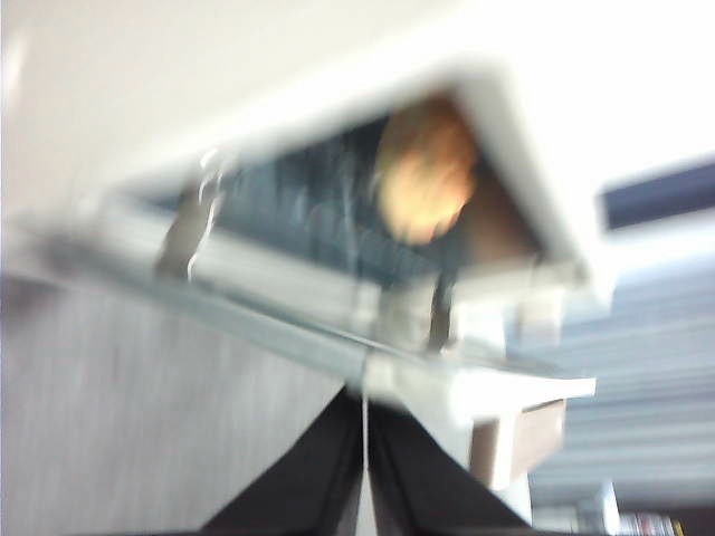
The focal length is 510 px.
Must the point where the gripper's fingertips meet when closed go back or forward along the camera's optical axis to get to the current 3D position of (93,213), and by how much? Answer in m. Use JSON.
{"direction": "forward", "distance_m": 0.051}

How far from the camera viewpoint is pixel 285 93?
0.112 m

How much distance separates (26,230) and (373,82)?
0.125m

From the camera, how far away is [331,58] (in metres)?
0.107

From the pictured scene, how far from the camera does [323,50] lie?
0.107 metres

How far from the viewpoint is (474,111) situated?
0.519 feet

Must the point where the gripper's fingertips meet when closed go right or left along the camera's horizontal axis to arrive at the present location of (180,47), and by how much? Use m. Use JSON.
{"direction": "left", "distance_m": 0.046}

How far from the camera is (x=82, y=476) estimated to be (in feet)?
0.699

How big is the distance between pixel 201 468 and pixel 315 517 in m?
0.227

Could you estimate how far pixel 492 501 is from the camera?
71 millimetres

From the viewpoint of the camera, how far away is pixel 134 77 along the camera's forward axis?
13.1 cm

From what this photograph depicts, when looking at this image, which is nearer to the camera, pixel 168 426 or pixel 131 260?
pixel 131 260

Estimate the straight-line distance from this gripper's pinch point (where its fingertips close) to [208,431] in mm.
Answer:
186

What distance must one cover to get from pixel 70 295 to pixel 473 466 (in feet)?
0.612

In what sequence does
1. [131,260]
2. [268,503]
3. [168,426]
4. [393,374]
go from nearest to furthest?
[268,503] < [393,374] < [131,260] < [168,426]

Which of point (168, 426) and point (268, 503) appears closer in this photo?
point (268, 503)

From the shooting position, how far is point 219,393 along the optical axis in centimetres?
28.9

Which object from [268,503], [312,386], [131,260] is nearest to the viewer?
[268,503]

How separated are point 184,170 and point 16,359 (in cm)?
12.7

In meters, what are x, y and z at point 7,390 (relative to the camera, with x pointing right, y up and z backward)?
(-0.137, -0.047, -0.194)

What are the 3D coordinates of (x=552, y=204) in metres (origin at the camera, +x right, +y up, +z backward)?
(0.069, 0.024, -0.189)

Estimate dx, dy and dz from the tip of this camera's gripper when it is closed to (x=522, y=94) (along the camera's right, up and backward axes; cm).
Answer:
(4.3, 7.9, -2.0)

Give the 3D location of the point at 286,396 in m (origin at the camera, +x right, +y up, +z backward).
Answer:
(-0.054, -0.087, -0.343)

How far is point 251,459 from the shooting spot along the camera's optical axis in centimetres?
30.2

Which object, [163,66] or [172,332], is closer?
[163,66]

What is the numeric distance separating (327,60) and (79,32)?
0.276 ft
